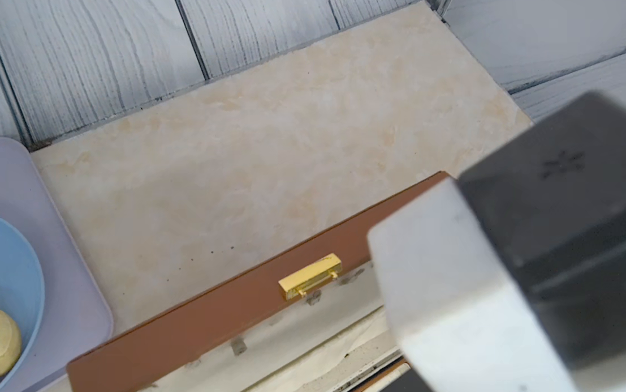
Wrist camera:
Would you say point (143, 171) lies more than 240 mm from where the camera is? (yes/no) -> yes
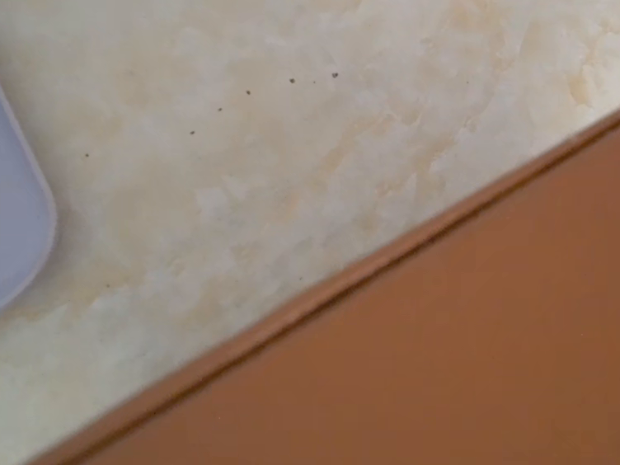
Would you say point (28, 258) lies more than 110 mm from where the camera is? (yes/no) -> yes
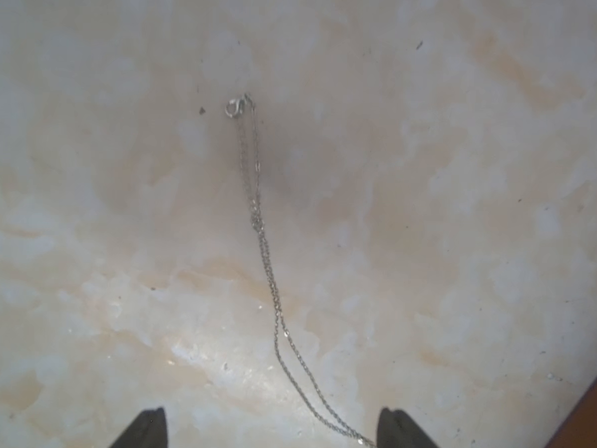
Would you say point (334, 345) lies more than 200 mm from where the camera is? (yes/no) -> no
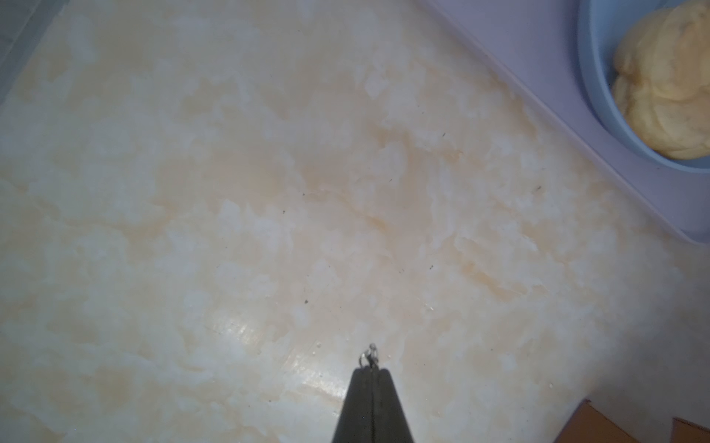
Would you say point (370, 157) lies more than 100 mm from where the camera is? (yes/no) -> yes
